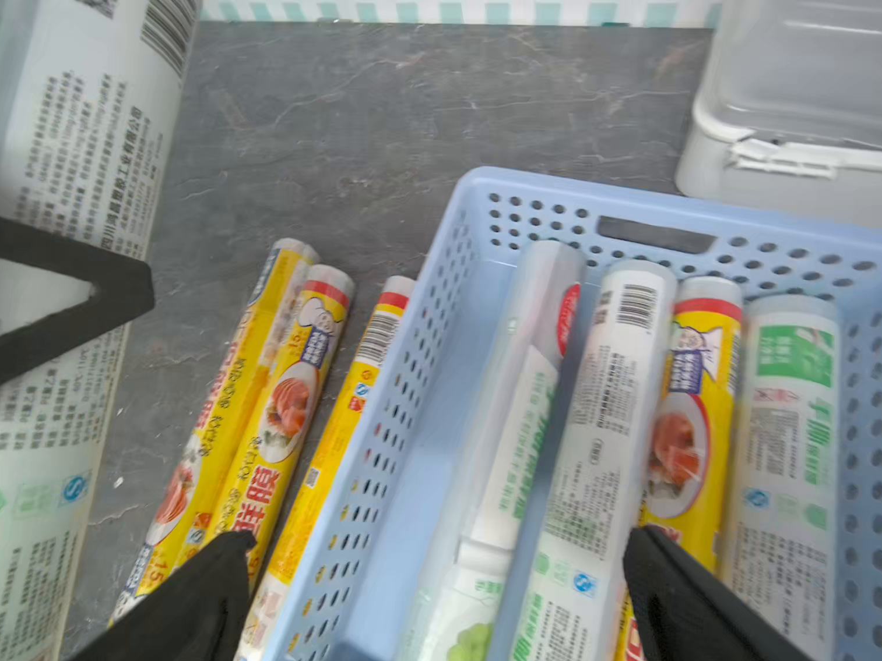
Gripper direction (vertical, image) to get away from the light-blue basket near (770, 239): down.
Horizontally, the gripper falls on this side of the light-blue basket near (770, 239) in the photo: left
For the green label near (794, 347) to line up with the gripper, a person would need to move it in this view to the left.
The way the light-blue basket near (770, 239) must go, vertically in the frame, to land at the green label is down.
